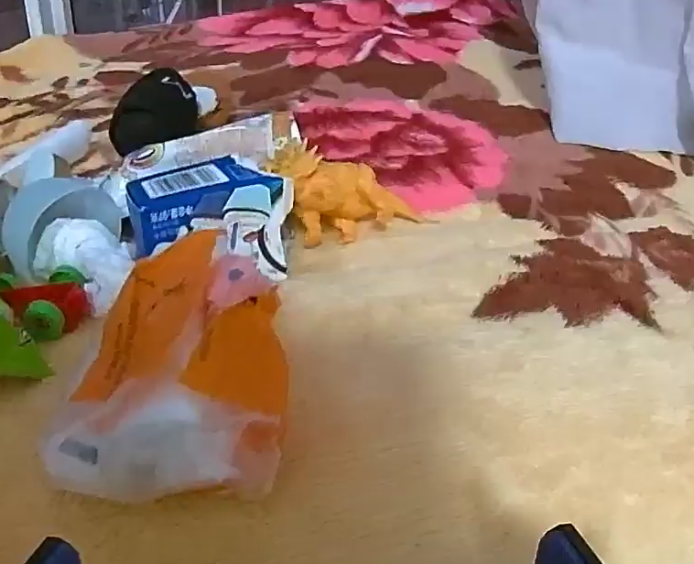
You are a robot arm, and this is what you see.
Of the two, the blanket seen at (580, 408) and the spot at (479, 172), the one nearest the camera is the blanket seen at (580, 408).
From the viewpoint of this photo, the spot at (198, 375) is 0.144 metres away.
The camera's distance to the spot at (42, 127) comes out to 0.438 metres.
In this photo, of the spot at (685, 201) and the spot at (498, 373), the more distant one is the spot at (685, 201).
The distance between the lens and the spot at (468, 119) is 0.466 metres.
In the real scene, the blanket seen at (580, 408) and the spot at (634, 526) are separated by 0.049 metres, point to point.
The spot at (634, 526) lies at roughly 0.159 metres from the camera.
